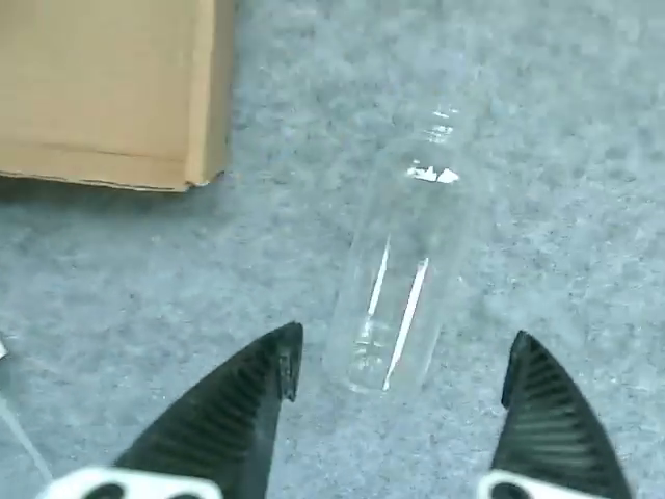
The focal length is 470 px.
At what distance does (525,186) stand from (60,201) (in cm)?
18.9

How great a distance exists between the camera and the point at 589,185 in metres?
0.192

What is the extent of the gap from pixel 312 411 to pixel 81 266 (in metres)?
0.120

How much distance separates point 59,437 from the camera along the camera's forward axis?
0.224m

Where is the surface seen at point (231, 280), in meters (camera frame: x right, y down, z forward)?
(-0.049, 0.013, 0.201)

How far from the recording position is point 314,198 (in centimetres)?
19.2

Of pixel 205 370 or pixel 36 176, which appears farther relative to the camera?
pixel 205 370

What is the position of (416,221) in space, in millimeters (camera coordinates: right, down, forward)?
(30, -12, 195)

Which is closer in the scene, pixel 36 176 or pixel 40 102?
pixel 36 176

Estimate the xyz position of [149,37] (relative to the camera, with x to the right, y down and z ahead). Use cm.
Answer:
(-7.2, -7.8, 17.3)

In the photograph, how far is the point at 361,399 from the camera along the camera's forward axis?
0.721 ft

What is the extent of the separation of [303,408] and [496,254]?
113mm

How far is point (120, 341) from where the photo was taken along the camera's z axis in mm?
209

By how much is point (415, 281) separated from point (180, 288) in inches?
3.99

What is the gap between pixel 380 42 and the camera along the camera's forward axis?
0.578 ft

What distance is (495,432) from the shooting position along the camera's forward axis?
0.742ft

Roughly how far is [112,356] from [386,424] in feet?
0.425

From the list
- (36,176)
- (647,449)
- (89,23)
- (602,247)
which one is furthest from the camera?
(647,449)

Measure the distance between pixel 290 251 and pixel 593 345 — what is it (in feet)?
0.469

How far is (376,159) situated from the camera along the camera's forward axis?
188mm

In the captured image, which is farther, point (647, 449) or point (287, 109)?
point (647, 449)

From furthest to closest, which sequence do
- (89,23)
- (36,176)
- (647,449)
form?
(647,449), (89,23), (36,176)

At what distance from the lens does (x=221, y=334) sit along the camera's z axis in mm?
209
